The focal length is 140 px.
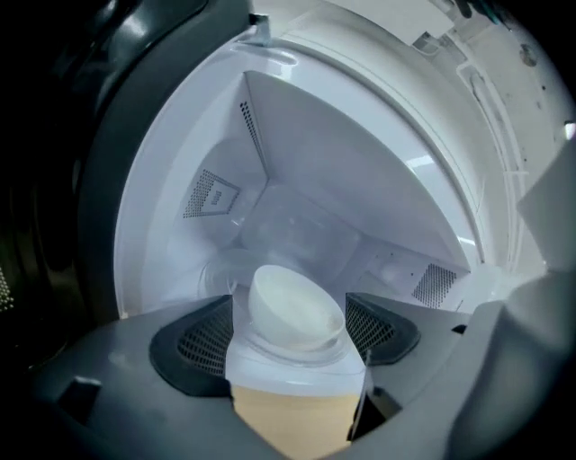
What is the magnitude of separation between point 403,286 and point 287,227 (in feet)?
0.798

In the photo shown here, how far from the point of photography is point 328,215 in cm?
30.1

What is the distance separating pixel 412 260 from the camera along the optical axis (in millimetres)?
167

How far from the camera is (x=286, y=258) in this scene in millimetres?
313

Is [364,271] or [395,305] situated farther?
[364,271]

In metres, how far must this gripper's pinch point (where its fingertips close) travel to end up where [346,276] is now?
0.224

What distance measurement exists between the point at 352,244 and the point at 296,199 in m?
0.174

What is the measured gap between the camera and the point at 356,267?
0.905 feet

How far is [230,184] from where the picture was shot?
167 millimetres

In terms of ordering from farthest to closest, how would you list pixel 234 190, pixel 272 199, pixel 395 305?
pixel 272 199, pixel 234 190, pixel 395 305

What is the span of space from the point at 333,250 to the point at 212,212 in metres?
0.266

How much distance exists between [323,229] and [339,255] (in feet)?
0.255

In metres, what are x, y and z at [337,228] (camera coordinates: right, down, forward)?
(0.110, 0.000, 0.308)

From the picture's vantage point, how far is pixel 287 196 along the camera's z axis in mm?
288

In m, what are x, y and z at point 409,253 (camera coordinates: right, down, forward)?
(0.194, 0.041, 0.178)

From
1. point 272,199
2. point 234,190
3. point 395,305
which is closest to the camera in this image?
point 395,305

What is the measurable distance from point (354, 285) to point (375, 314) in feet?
0.770

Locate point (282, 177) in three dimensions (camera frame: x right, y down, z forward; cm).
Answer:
(-1.4, -9.5, 24.0)

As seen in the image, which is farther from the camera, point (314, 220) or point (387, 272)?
point (314, 220)

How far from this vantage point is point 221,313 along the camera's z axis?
0.217 ft

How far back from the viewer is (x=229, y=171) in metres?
0.140

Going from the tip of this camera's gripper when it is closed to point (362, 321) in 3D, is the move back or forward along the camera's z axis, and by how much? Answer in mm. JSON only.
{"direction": "back", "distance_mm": 47}

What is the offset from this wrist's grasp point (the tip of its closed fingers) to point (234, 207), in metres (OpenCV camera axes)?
(-0.106, -0.092, 0.118)

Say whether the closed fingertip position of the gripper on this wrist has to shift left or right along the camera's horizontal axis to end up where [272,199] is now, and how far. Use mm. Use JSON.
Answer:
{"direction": "left", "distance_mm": 46}

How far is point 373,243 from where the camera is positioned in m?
0.267

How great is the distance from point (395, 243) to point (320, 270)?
17.9cm

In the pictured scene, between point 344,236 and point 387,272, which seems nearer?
point 387,272
